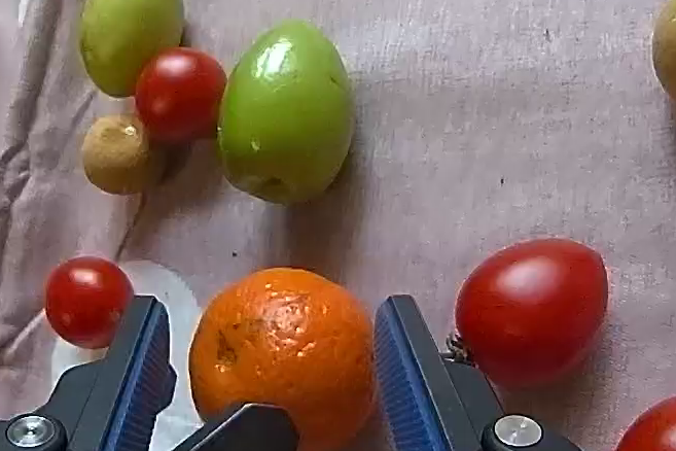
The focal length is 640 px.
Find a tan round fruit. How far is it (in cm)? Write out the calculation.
Pixel: (119, 154)
Edges: (93, 122), (143, 192)
Apparent size = √((143 − 93)² + (192 − 122)²) = 86 px
Actual size ≈ 2.7 cm
Depth = focal length × actual size / apparent size = 640 × 2.7 / 86 = 20.1 cm
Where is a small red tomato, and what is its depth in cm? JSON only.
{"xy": [89, 301], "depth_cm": 17.9}
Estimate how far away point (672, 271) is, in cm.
10.9
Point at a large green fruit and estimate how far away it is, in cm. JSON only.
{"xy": [284, 109], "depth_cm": 14.7}
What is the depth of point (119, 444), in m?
0.08
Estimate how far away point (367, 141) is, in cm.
16.4
